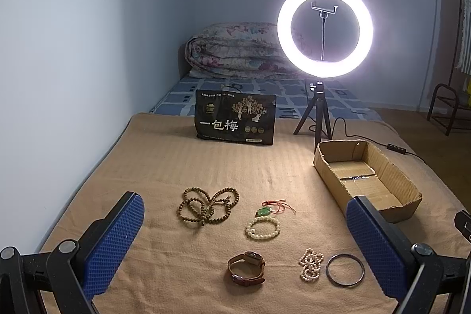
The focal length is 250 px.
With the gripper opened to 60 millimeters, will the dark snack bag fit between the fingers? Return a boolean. false
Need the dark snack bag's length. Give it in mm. around 235 millimeters
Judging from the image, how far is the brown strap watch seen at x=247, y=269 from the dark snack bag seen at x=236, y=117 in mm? around 438 millimeters
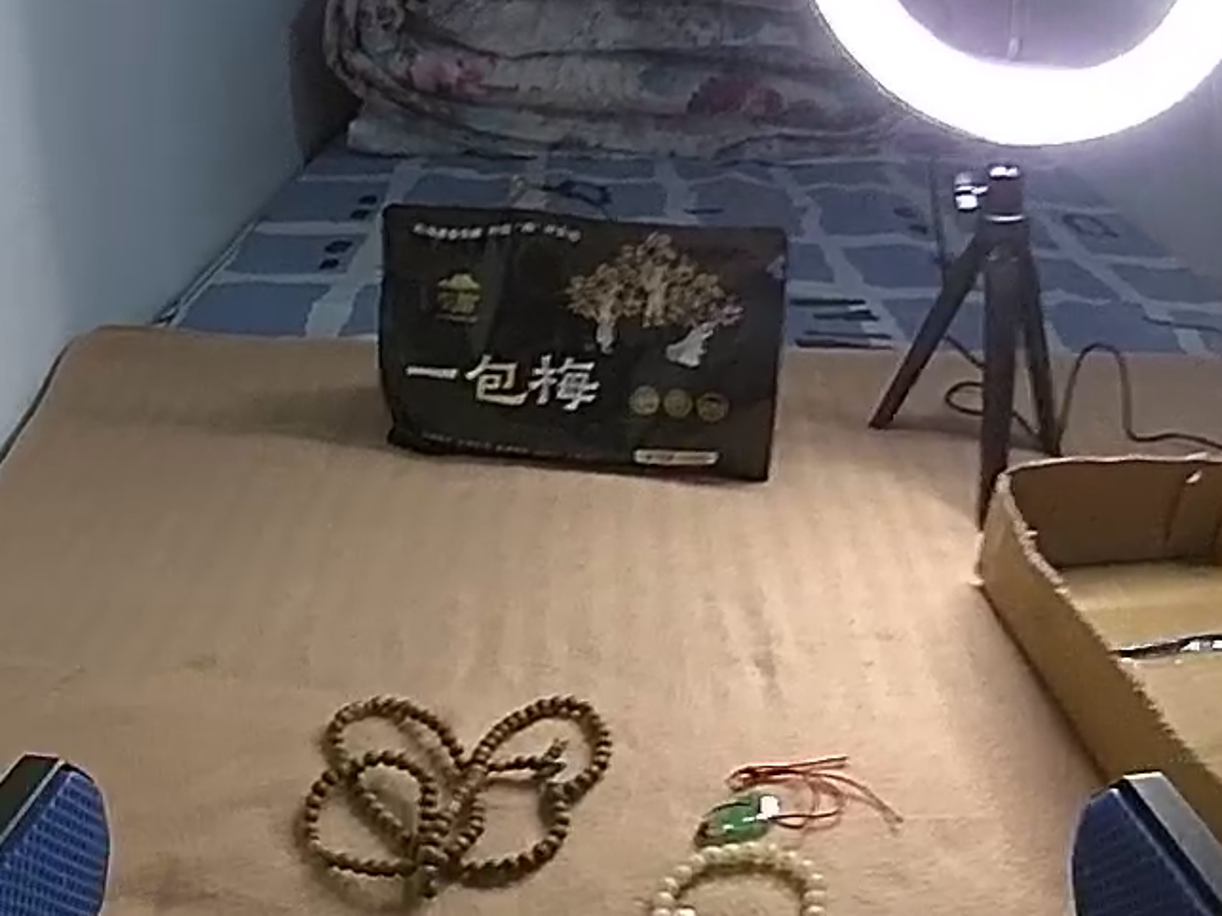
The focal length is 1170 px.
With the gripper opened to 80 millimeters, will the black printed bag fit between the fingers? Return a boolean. false
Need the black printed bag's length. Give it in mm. around 234 millimeters
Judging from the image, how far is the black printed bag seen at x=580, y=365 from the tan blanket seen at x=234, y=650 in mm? around 260 millimeters
